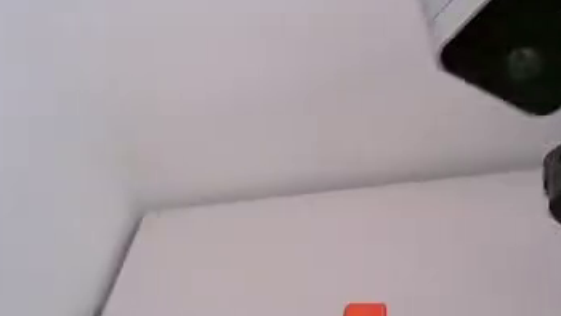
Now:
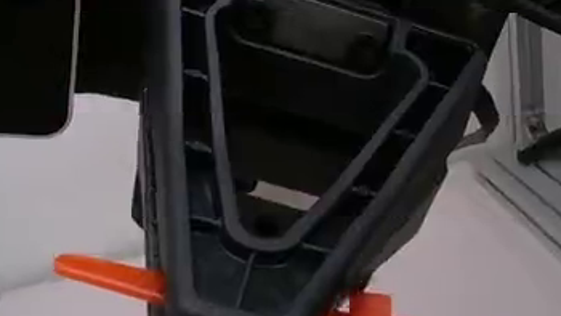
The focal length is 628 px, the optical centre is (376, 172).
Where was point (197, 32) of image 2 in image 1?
moved
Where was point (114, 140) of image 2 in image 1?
[260, 95]
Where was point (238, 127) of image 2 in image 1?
moved
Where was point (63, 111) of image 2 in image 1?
moved
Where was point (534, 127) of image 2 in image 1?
out of view
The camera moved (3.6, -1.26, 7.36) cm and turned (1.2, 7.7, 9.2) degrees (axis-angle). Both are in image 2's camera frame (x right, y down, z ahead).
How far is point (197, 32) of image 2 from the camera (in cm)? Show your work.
Match in image 1: it moved, so can't triangulate
Depth ≈ 10.9 cm
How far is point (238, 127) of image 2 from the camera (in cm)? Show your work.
Match in image 1: it moved, so can't triangulate
Depth ≈ 12.8 cm
